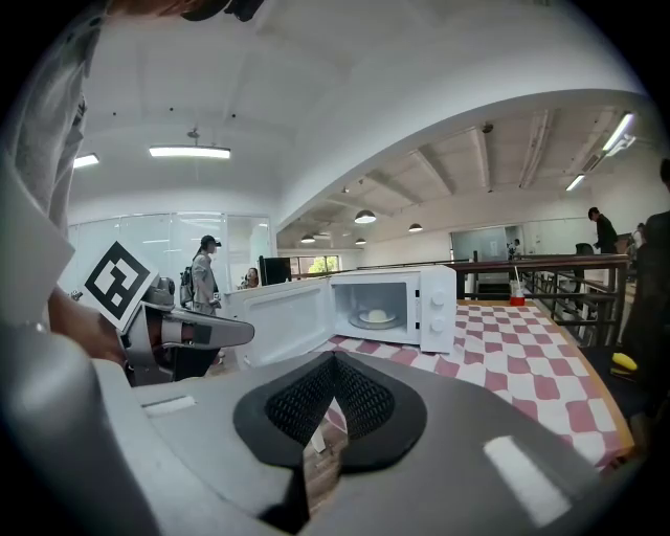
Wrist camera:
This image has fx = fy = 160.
Guess how far the small white dish is from the lens. Answer: Close to 0.61 m.
